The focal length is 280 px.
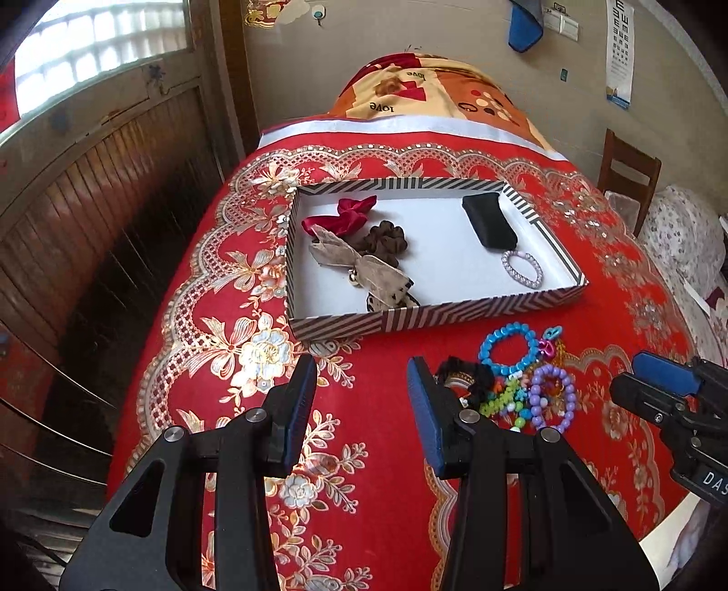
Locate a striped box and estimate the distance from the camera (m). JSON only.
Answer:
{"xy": [482, 312], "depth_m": 0.248}

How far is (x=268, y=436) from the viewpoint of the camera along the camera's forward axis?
7.3cm

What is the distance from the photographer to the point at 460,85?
0.567 m

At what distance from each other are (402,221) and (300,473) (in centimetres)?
31.3

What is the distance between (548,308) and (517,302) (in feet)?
0.233

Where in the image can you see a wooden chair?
[629,178]

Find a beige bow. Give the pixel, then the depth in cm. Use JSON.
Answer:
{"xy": [365, 268], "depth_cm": 26.7}

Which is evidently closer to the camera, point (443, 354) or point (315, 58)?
point (443, 354)

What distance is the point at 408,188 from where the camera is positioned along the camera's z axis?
38.4 cm

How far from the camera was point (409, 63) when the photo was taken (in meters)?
0.572

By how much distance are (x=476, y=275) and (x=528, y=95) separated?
833 mm

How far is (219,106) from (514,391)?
852 millimetres

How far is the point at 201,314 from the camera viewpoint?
272mm

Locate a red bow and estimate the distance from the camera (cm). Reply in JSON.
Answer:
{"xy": [346, 216], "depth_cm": 32.8}

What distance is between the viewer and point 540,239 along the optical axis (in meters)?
0.325

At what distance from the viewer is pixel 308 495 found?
0.169 m

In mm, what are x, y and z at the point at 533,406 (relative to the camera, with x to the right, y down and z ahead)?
(142, 89, 185)

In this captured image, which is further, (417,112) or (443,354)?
(417,112)

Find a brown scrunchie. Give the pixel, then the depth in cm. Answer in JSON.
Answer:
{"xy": [382, 236], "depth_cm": 30.7}

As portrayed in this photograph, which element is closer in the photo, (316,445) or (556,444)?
(556,444)

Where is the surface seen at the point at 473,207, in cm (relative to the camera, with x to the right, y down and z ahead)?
(15.4, -12.3, 34.6)

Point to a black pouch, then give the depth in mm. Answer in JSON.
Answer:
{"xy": [488, 222], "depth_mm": 321}

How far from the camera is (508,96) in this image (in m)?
0.637
